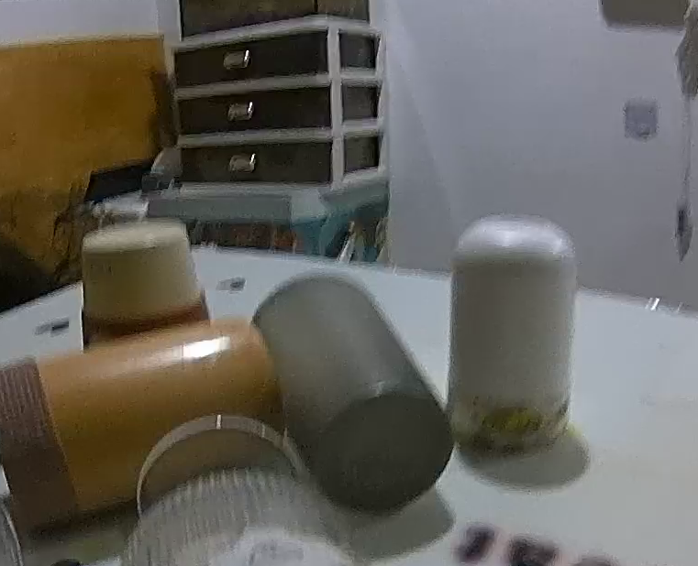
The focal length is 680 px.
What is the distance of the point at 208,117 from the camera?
122.2 cm

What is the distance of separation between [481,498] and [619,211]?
0.945 meters

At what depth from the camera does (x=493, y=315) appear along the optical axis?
0.317m

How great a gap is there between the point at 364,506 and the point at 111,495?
4.27 inches

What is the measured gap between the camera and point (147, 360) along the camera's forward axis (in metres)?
0.280

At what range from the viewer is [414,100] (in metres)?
1.259

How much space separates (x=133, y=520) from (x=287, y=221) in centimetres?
84.7

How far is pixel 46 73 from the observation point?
125.3cm

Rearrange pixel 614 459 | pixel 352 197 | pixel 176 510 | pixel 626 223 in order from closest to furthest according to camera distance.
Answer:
pixel 176 510
pixel 614 459
pixel 626 223
pixel 352 197

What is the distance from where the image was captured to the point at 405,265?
53.24 inches

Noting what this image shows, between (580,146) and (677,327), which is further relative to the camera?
(580,146)

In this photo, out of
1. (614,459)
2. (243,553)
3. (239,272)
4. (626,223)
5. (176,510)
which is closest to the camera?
(243,553)

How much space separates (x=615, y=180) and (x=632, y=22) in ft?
0.908

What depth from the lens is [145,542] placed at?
6.49 inches

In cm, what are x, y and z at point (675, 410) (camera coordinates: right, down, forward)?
(18.9, 6.7, 35.5)

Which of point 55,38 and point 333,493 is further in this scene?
point 55,38

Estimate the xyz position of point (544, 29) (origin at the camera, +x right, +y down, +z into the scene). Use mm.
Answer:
(336, -446, 1091)

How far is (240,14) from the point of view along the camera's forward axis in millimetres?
1181

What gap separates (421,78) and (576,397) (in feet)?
3.180

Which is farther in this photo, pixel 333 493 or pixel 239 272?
pixel 239 272

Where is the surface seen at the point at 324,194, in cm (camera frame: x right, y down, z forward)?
(-4.0, -14.9, 113.6)

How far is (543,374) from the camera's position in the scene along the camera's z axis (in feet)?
1.041

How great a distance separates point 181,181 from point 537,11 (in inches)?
29.07
